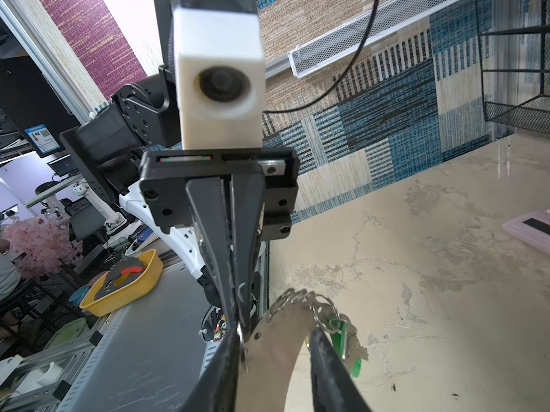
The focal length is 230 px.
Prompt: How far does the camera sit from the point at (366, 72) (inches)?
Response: 23.0

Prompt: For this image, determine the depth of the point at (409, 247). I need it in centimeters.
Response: 45.9

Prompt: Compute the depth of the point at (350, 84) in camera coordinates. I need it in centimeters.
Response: 59.8

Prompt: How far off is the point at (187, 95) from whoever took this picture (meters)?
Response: 0.093

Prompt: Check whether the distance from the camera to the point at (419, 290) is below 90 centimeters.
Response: Yes

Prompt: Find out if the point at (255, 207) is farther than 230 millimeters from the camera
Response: No

